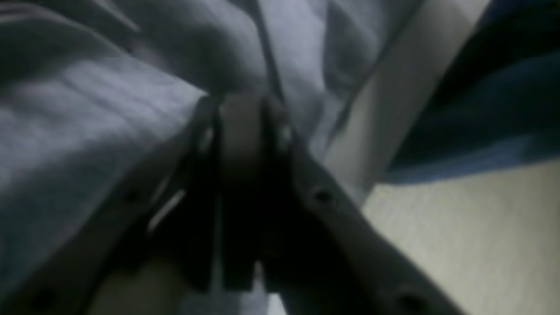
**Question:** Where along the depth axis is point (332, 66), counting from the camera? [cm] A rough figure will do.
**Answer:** roughly 23 cm

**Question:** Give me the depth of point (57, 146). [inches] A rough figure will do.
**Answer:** roughly 5 in

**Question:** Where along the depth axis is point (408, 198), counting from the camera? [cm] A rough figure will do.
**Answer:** roughly 124 cm

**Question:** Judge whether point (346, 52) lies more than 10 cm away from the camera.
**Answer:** yes

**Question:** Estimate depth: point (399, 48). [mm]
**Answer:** roughly 279 mm

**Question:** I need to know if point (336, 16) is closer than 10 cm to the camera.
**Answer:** no

